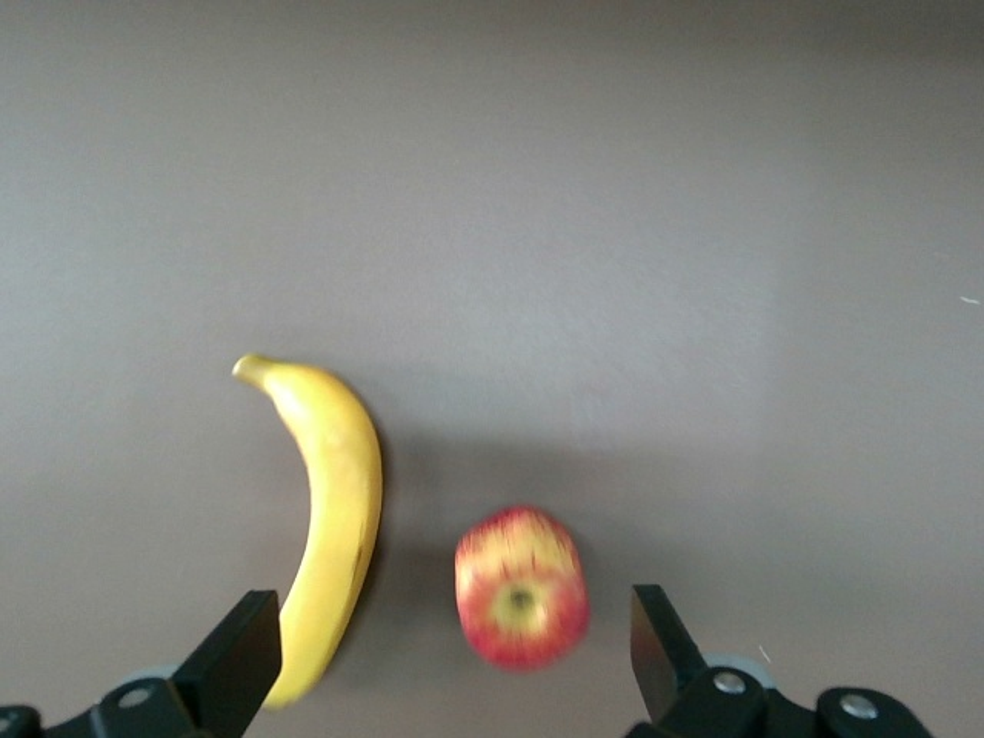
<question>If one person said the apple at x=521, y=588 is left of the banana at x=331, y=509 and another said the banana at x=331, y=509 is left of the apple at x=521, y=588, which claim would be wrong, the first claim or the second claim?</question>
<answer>The first claim.</answer>
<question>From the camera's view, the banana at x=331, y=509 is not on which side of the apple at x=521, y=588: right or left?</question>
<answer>Right.</answer>
